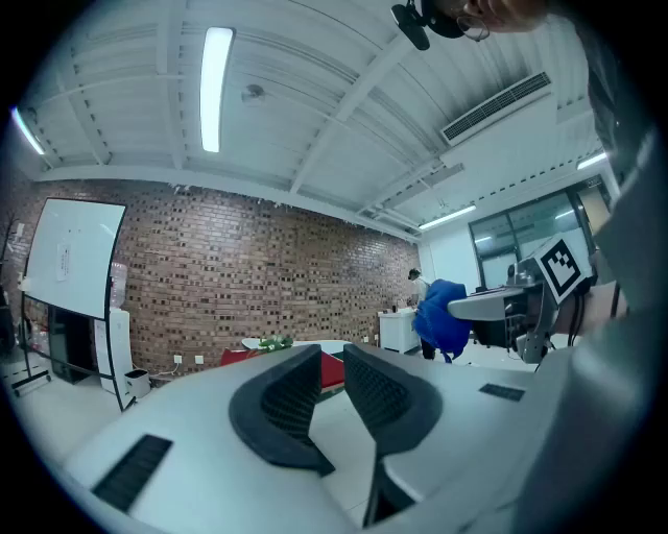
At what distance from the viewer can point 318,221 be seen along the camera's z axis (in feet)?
9.06

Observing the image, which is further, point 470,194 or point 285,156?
point 470,194

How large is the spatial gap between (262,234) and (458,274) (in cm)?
449.6

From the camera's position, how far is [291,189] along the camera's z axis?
255.4 centimetres

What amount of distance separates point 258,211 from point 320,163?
4.037 ft

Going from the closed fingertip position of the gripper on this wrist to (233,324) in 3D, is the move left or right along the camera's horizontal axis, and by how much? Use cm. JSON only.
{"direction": "left", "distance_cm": 128.2}

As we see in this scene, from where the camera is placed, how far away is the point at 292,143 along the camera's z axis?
1869 mm

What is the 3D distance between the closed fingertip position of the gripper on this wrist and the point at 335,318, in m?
2.55

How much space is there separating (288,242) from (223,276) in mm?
1042

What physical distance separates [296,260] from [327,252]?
569 mm

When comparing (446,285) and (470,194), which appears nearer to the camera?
(446,285)

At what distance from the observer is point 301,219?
258.0cm

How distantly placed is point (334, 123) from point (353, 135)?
1.608 ft

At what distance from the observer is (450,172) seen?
209.6cm

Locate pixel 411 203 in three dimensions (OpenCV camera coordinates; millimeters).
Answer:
(1723, -1352, 3273)

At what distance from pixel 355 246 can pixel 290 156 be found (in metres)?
1.95

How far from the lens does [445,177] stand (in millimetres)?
2198

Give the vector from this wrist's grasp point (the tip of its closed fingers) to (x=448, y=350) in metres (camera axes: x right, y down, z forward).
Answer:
(0.161, 0.078, 0.081)

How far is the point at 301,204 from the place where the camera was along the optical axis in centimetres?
264.3

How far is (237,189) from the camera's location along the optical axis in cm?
209.0

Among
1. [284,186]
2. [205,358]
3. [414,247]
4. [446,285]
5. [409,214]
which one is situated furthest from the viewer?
[414,247]

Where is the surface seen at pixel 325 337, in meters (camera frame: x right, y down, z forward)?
(-0.162, 1.155, 2.337)

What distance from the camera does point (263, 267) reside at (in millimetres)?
2084

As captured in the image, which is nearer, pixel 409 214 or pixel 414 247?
pixel 409 214

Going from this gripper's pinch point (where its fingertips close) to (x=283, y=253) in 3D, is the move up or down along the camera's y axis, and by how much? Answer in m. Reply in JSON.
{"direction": "up", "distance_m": 0.195}

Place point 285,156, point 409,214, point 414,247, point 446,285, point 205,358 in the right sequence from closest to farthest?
1. point 446,285
2. point 205,358
3. point 285,156
4. point 409,214
5. point 414,247

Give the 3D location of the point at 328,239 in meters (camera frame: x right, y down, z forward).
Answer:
(-0.129, -0.429, 2.788)
